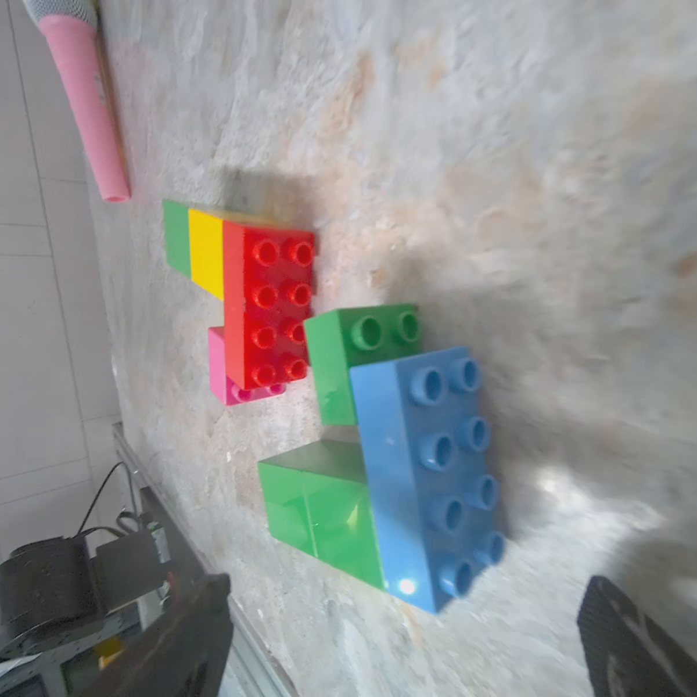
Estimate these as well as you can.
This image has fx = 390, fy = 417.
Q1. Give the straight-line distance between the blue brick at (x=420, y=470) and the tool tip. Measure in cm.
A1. From the end effector fingertips to the blue brick at (x=420, y=470) it is 2.7 centimeters.

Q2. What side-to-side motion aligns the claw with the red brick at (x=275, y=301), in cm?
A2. The lateral move that lines the hand up with the red brick at (x=275, y=301) is 5.4 centimeters left.

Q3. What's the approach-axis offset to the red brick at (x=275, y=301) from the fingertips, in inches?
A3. The forward offset of the red brick at (x=275, y=301) from the gripper's fingertips along the approach axis is 3.7 inches.

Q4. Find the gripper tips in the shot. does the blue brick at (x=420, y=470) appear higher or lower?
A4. The blue brick at (x=420, y=470) is higher in the shot.

